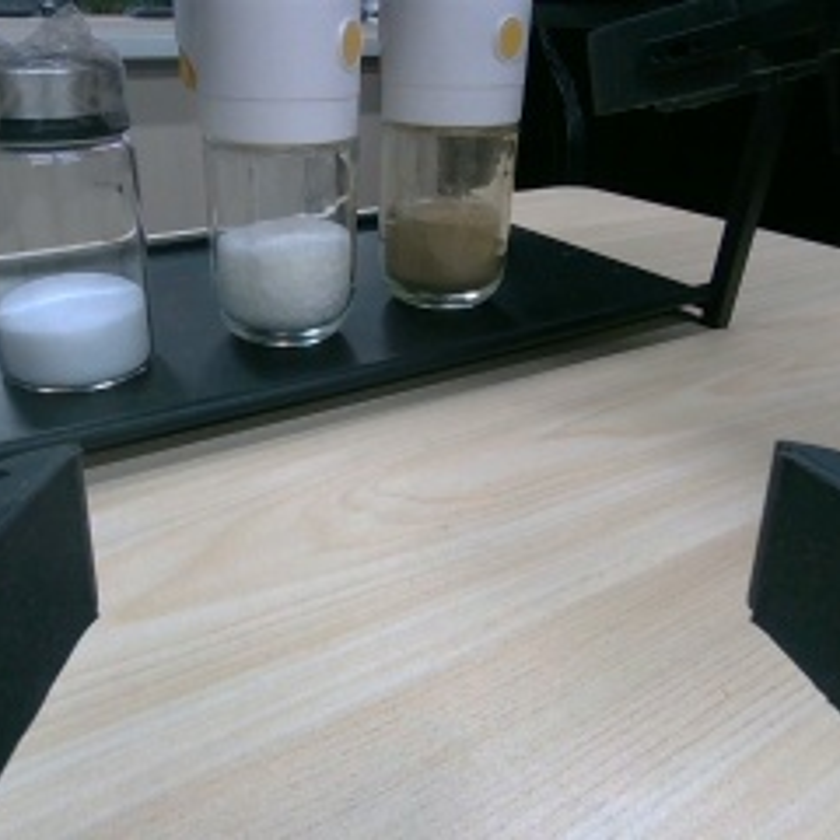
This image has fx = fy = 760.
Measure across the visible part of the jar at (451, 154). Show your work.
Real span ≈ 5.7 cm
Endpoints: (383, 154), (516, 154)
Span in pixels = 516 - 383 = 133 px
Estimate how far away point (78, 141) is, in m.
0.236
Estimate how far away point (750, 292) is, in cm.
42.4
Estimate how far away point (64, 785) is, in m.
0.146
